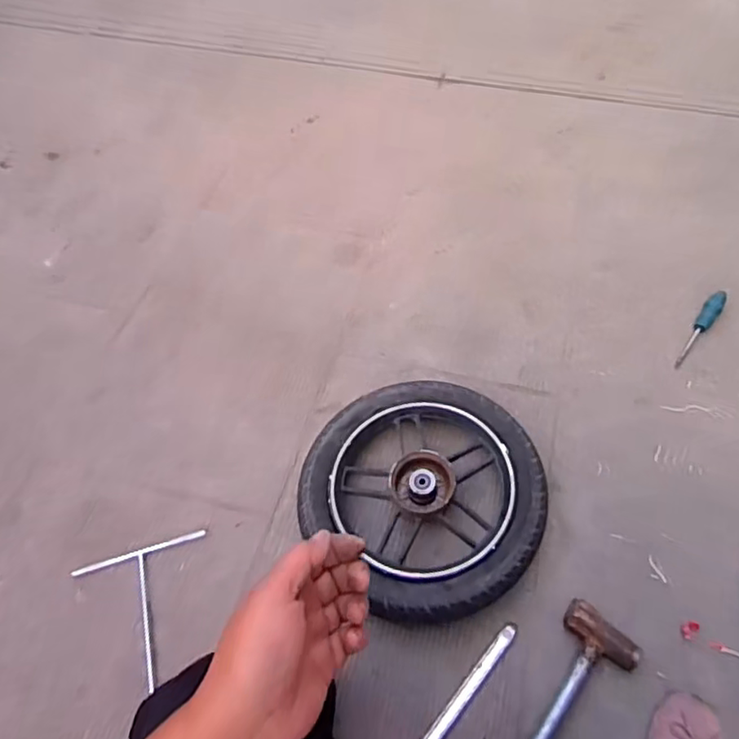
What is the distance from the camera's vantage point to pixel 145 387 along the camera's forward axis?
1.049m

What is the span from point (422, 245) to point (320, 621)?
2.940ft

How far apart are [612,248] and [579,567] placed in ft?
2.075

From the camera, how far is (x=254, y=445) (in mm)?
993

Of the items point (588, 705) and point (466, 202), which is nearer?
point (588, 705)

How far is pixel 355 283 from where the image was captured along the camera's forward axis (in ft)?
3.800

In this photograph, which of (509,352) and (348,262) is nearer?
(509,352)

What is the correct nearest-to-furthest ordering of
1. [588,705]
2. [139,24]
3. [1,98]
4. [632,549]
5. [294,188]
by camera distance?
[588,705]
[632,549]
[294,188]
[1,98]
[139,24]

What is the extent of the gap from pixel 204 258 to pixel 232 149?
13.78 inches

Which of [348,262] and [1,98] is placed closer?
[348,262]

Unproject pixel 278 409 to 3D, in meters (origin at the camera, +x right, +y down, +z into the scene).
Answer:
(-0.146, 0.062, 1.024)

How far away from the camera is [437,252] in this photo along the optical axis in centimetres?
118.7

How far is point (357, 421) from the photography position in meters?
0.943

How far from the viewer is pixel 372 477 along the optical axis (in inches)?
35.94

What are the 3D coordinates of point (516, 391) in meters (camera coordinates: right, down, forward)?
(0.248, 0.036, 1.010)

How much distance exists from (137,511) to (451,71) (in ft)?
4.116

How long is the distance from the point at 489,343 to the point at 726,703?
60.3 cm

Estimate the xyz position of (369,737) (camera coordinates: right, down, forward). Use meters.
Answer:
(0.004, 0.442, 0.776)

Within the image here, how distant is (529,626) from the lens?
821 mm

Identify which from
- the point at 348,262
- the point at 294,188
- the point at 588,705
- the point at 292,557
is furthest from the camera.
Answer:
the point at 294,188

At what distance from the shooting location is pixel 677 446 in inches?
36.43

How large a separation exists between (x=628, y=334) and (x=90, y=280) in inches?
39.09

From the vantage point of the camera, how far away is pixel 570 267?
1.132 metres
